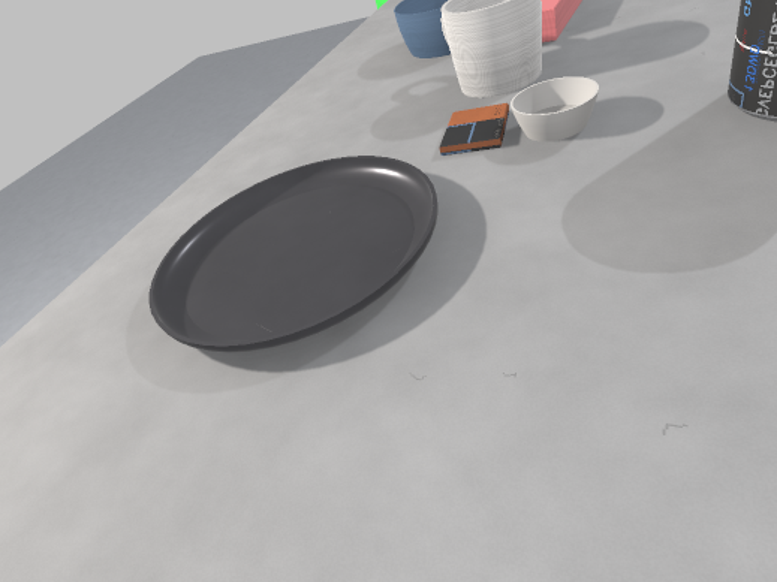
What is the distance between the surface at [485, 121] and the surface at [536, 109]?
~3.3 cm
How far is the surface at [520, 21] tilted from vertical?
~2°
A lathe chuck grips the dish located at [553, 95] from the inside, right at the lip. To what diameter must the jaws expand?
~4.9 cm
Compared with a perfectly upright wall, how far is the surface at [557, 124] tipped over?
~19°
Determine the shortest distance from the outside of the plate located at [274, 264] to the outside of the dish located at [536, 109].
~7.0 cm
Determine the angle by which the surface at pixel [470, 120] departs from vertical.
~90°
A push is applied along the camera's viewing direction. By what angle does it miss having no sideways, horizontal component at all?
~52°
